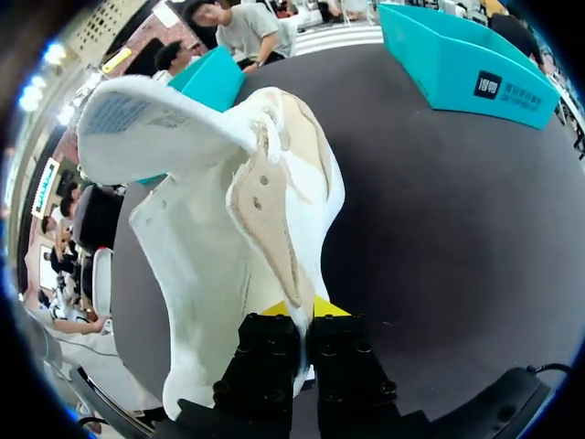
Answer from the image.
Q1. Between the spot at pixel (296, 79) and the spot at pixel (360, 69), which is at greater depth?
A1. spot at pixel (296, 79)

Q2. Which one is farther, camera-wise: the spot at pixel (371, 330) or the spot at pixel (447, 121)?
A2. spot at pixel (447, 121)

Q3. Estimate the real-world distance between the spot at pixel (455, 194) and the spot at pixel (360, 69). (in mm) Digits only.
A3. 318

